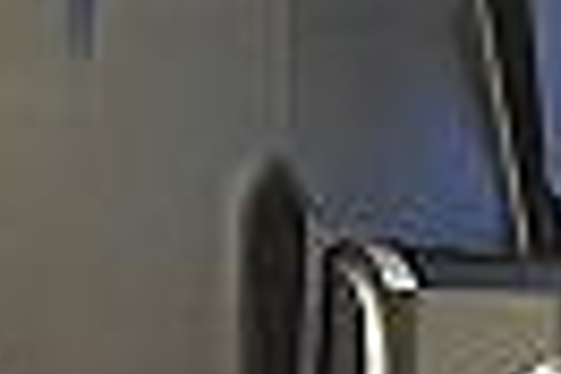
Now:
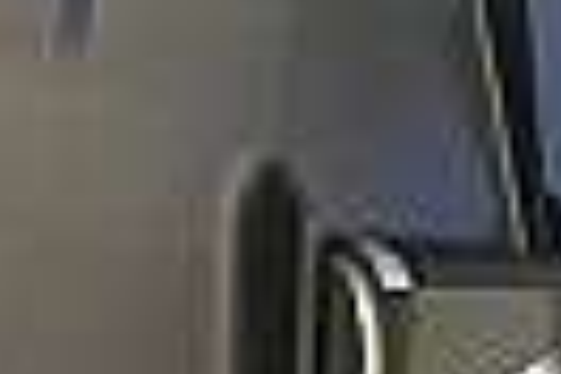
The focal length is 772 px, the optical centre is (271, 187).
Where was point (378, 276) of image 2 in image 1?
[379, 276]
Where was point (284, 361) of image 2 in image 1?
[290, 361]
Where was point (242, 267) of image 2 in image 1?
[247, 268]
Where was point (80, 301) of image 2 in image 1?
[86, 302]
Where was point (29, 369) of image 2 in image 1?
[35, 370]
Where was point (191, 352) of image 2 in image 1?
[196, 353]
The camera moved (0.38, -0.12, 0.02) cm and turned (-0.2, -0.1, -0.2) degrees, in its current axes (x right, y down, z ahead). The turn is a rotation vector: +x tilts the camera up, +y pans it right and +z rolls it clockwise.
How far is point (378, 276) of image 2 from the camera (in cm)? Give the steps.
Match in image 1: (379, 276)
Lens distortion: small
Corrected for the turn = (379, 276) rotated by (0.2, 0.1, 0.2) degrees = (380, 274)
Disparity in x = 380 − 378 = 2 px, too small to triangulate
Estimated depth ≈ 37.9 cm
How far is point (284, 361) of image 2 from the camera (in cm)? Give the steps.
Match in image 1: (290, 361)
Lens distortion: small
Corrected for the turn = (290, 361) rotated by (0.2, 0.1, 0.2) degrees = (291, 358)
Disparity in x = 291 − 284 = 7 px, too small to triangulate
Estimated depth ≈ 40.4 cm
